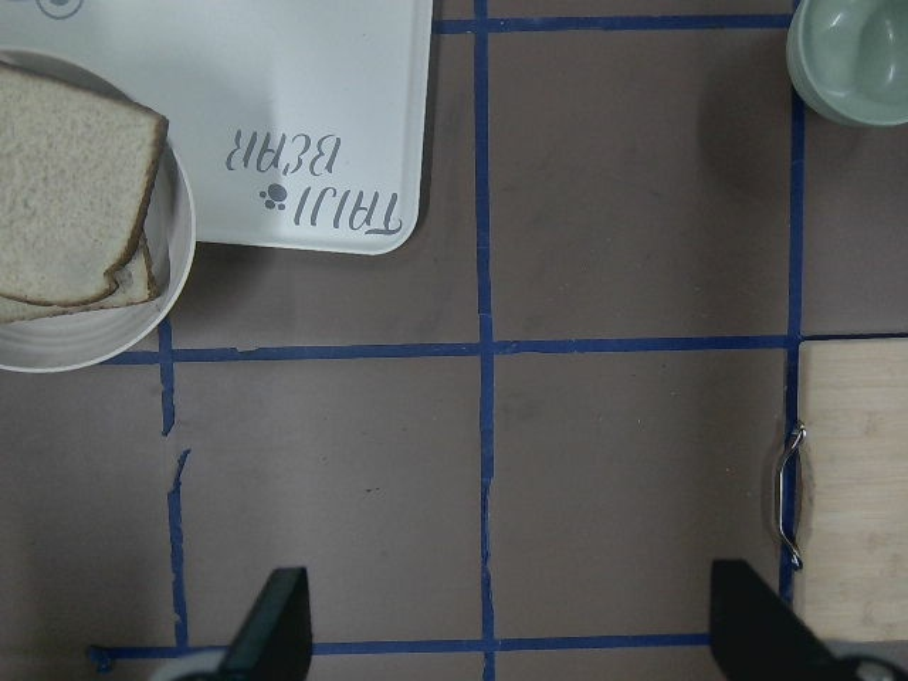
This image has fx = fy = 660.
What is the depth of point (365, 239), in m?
0.49
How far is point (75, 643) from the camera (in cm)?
52.3
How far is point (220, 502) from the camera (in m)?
0.51
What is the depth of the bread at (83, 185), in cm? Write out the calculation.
Real span: about 12.6 cm
Opposite edges: (83, 90), (83, 304)
Span in the image = 304 - 90 = 214 px
Distance = focal length * real span / span in the image = 660 * 12.6 / 214 = 38.9 cm
